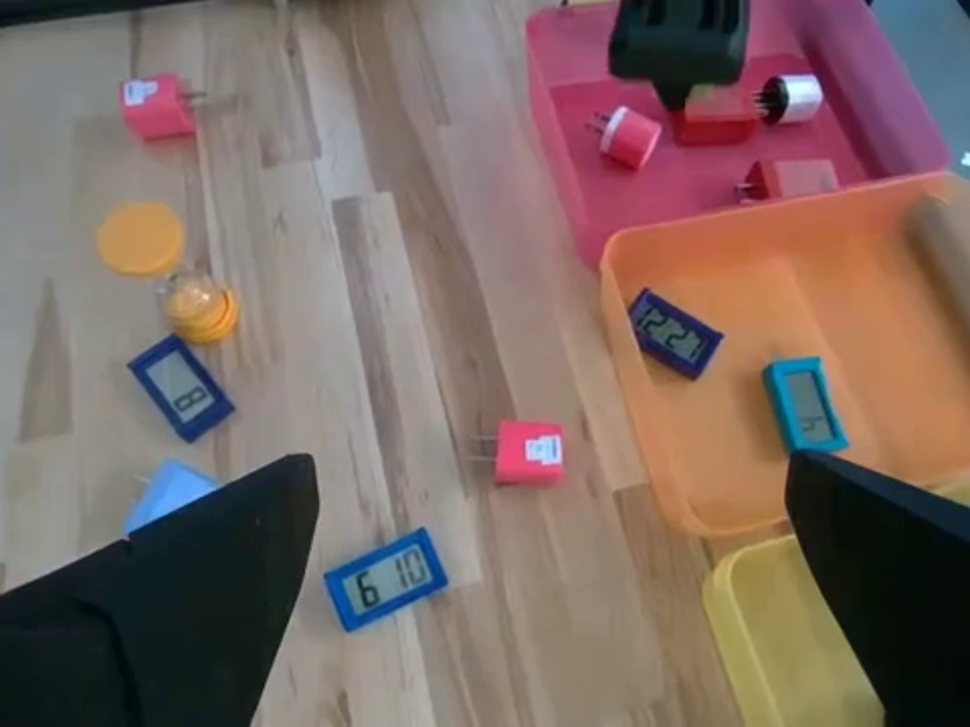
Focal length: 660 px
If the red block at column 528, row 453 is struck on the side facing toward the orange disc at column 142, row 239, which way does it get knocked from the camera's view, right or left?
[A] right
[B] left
A
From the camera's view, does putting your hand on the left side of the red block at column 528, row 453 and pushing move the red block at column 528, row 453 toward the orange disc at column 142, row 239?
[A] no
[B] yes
A
